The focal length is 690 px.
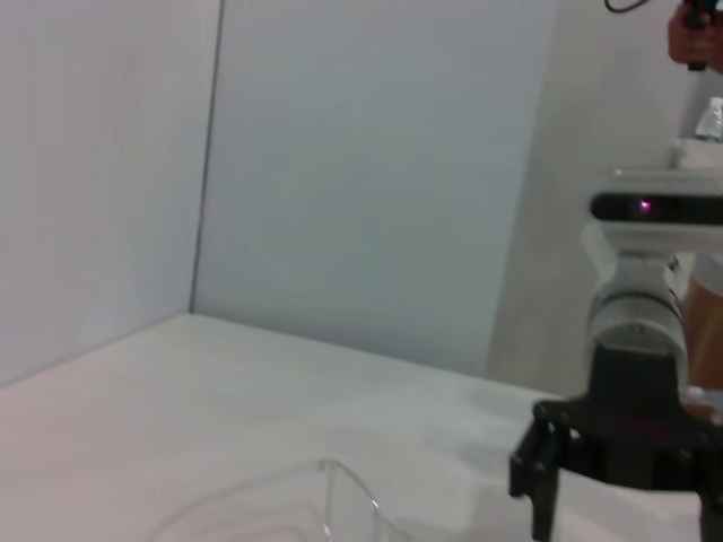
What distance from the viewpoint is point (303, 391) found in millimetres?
682

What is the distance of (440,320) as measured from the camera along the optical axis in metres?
0.87

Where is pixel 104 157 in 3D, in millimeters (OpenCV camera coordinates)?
(-231, -108, 642)

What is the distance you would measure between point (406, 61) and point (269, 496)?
0.52 m

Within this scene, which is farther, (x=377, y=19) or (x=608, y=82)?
(x=608, y=82)

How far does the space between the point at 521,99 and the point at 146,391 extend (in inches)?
20.49

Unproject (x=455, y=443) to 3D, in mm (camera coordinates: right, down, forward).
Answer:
(92, 152, 621)

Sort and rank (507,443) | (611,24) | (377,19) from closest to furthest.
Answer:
(507,443) < (377,19) < (611,24)

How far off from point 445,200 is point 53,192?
17.31 inches

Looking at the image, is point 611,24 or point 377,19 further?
point 611,24

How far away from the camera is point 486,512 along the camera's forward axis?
508mm

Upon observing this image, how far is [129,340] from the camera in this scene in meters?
0.75

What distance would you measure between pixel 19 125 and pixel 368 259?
1.422ft

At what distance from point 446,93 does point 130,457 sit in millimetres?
529

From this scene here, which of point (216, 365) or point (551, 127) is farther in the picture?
point (551, 127)

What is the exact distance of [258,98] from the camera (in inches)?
32.19

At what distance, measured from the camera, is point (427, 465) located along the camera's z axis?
22.35 inches

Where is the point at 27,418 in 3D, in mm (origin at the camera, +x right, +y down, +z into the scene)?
(-251, 111, 536)

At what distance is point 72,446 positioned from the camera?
504 mm

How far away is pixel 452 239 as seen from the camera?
2.762 ft

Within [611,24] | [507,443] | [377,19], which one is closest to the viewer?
[507,443]

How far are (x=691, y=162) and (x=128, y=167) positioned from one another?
1.33m

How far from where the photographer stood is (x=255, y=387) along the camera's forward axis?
0.67 metres
